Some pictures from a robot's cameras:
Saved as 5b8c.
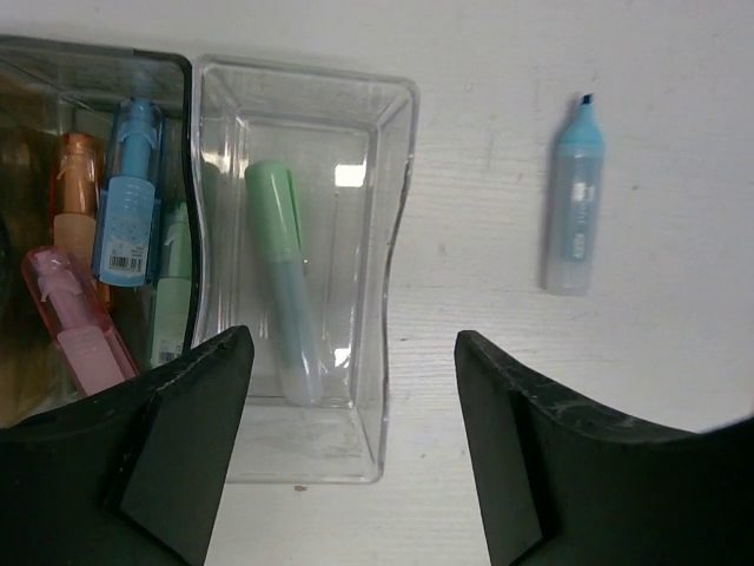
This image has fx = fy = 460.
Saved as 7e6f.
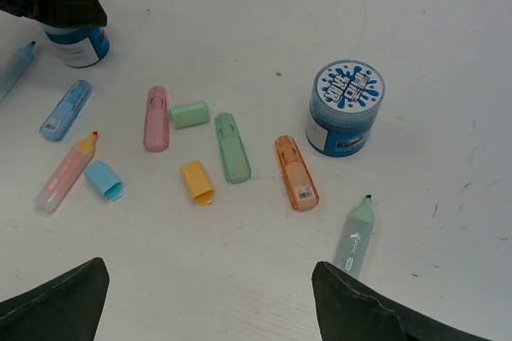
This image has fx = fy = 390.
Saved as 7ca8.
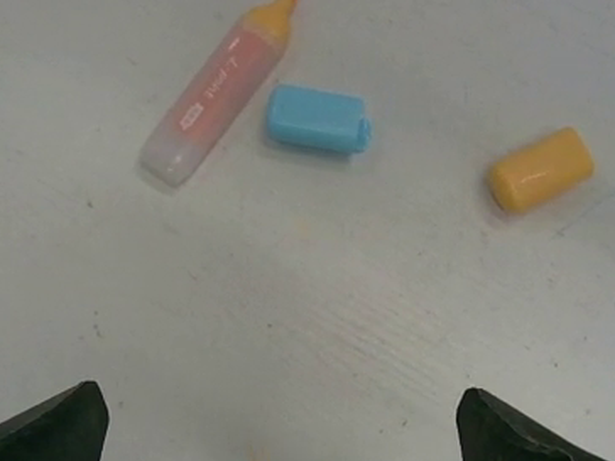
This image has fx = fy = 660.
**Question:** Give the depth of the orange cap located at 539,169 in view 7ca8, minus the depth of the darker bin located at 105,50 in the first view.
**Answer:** 11.8 cm.

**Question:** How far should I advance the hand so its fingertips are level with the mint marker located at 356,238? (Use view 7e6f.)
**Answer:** 13.3 cm.

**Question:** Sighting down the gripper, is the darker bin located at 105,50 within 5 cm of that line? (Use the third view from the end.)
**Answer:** No.

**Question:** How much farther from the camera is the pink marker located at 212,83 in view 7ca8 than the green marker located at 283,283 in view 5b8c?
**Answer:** 6.5 cm.

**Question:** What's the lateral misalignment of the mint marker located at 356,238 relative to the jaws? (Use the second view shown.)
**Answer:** Right 12.4 cm.

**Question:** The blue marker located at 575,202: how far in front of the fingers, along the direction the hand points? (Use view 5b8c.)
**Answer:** 10.2 cm.

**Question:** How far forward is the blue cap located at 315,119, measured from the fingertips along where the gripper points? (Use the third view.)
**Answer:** 16.2 cm.

